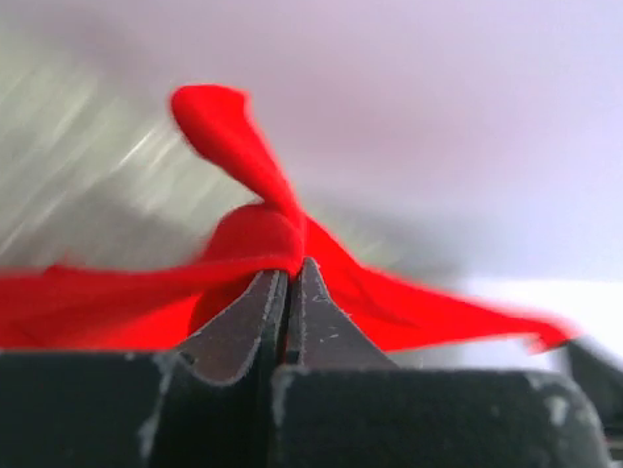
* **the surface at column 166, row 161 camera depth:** 51.0cm.
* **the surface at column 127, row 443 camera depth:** 3.3cm.
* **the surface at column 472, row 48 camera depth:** 30.5cm.
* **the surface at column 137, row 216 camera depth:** 48.5cm.
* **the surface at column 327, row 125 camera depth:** 45.5cm.
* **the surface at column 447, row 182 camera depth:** 54.0cm.
